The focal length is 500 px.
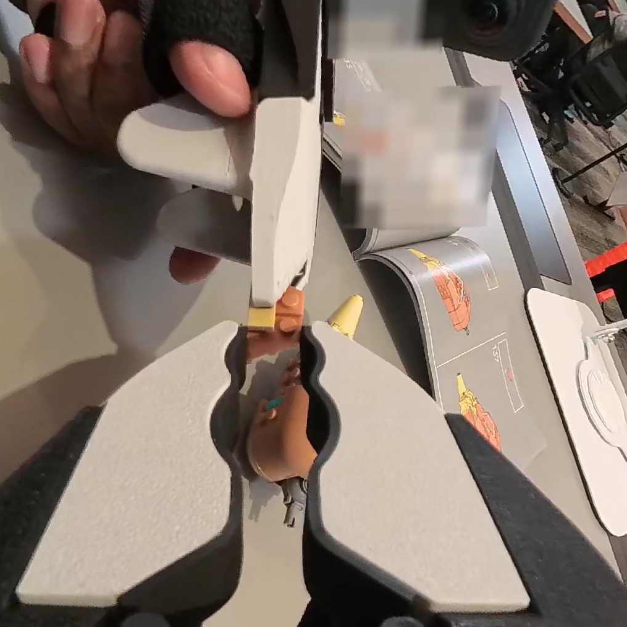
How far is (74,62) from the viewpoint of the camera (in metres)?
0.176

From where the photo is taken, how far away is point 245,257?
176 mm

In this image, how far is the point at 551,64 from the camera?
3.780 meters

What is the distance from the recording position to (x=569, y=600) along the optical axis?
64 mm

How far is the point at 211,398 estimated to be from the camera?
3.75 inches

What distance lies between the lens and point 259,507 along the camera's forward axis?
208 millimetres

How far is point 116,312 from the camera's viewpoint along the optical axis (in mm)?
202

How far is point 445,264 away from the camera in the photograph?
352 millimetres

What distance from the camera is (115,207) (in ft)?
0.732
